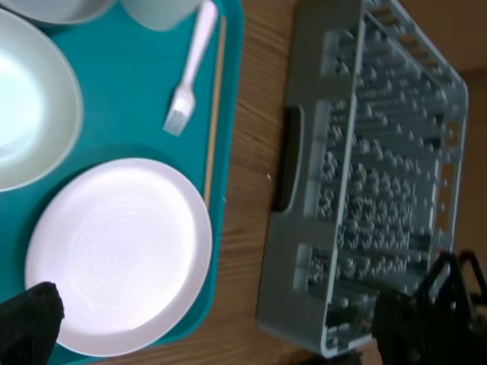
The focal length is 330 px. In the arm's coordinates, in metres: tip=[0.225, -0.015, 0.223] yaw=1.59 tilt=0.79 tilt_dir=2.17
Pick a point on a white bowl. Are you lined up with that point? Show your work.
White bowl: at (121, 248)
Where the gripper would land if lowered vertically: (35, 209)
Error right in the image ~ 0.074 m
Error up in the image ~ -0.044 m
Image right, in the arm's axes = (cos(yaw), sin(yaw)) = (cos(1.59), sin(1.59)) = (-0.019, 1.000)
Image up, in the arm's axes = (-sin(yaw), cos(yaw)) = (-1.000, -0.019)
Move = error right * image right + error up * image up = 0.074 * (-0.019, 1.000) + (-0.044) * (-1.000, -0.019) = (0.043, 0.075) m
New position = tip + move = (0.225, -0.015) + (0.043, 0.075) = (0.268, 0.060) m
Distance to move = sqrt(0.043**2 + 0.075**2) = 0.086 m
Lined up (within 0.02 m)? 0.086 >= 0.02, so no
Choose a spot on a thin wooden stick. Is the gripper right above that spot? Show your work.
Thin wooden stick: at (222, 20)
Where the gripper would land if lowered vertically: (35, 209)
Error right in the image ~ 0.197 m
Error up in the image ~ 0.208 m
Image right, in the arm's axes = (cos(yaw), sin(yaw)) = (cos(1.59), sin(1.59)) = (-0.019, 1.000)
Image up, in the arm's axes = (-sin(yaw), cos(yaw)) = (-1.000, -0.019)
Move = error right * image right + error up * image up = 0.197 * (-0.019, 1.000) + 0.208 * (-1.000, -0.019) = (-0.212, 0.193) m
New position = tip + move = (0.225, -0.015) + (-0.212, 0.193) = (0.013, 0.178) m
Distance to move = sqrt((-0.212)**2 + 0.193**2) = 0.287 m
Lined up (within 0.02 m)? 0.287 >= 0.02, so no
